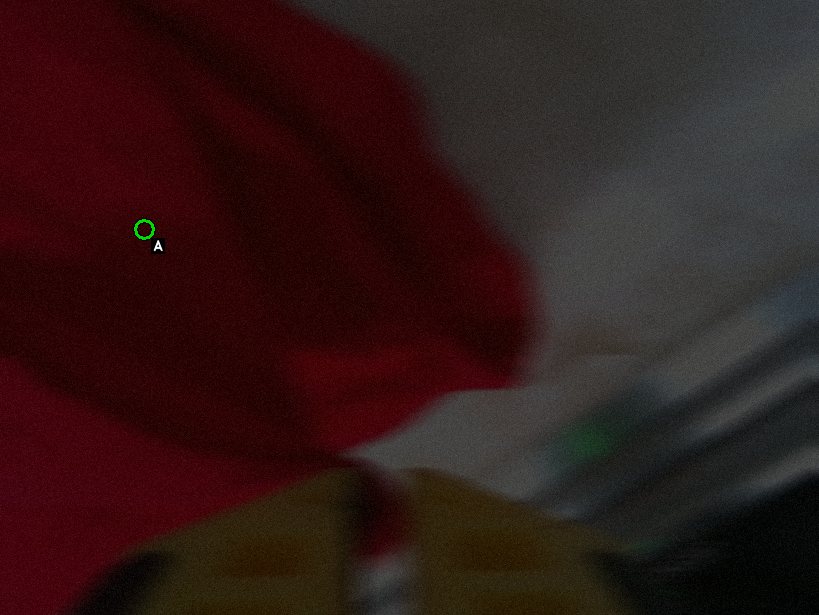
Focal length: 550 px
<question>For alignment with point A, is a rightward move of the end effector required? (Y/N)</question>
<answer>N.</answer>
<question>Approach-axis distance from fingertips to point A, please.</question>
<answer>About 5.4 cm along the axis.</answer>
